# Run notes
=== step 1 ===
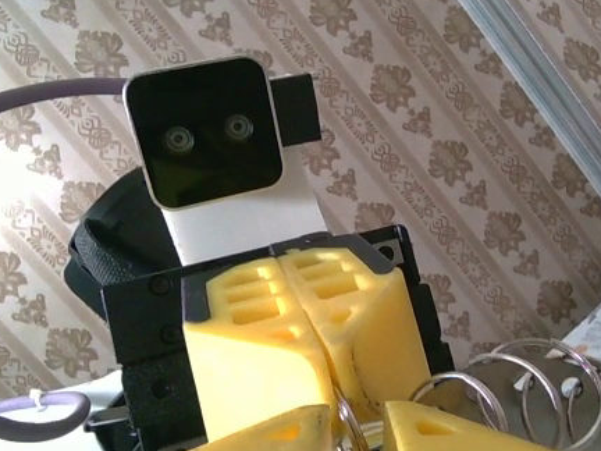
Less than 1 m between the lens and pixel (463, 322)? yes
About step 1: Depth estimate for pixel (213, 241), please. 0.177 m
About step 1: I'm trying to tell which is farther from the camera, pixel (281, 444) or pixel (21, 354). pixel (21, 354)
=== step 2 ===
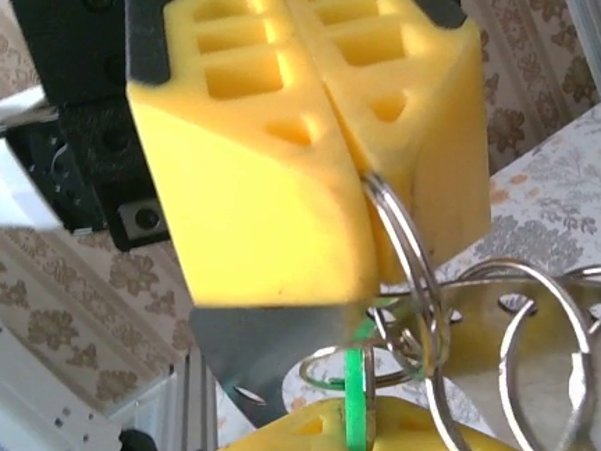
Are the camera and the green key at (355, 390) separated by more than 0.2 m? no
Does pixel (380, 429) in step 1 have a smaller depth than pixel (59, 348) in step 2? yes
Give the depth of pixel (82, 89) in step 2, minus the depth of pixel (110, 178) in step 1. -0.618 m
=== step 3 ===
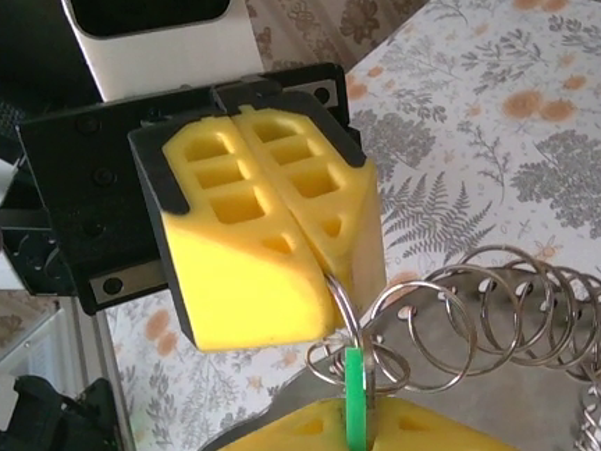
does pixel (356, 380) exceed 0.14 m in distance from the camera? no
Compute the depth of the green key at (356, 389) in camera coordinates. 0.079 m
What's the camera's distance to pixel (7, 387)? 0.508 m
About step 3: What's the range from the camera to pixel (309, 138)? 0.137 m
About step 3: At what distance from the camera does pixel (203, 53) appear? 0.161 m
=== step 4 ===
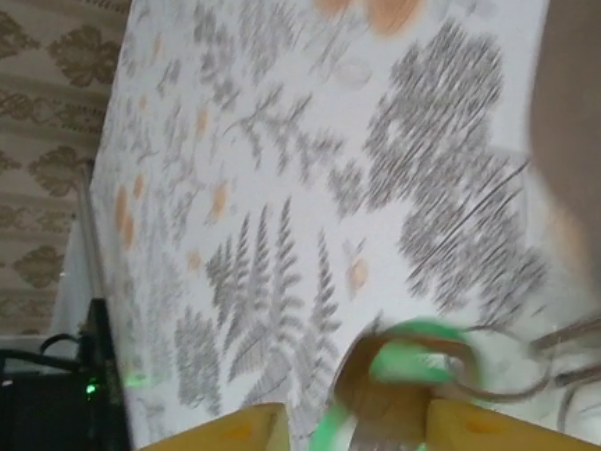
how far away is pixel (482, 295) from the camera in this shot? 0.127 m
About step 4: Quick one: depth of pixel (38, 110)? 0.606 m
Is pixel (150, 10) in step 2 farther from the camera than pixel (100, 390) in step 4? no
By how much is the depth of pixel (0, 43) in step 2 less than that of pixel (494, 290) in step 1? 0.139 m
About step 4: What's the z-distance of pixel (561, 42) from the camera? 0.114 m
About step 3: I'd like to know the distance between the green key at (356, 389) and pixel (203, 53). 0.116 m
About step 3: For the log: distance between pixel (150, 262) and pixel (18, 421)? 0.419 m
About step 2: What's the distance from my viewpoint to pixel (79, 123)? 0.126 m
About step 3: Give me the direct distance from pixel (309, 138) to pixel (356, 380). 0.073 m
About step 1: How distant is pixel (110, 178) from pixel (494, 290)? 0.564 m
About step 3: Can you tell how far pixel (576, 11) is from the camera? 0.587 m
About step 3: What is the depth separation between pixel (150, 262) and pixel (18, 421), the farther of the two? 0.328 m
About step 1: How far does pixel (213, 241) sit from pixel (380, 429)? 0.097 m
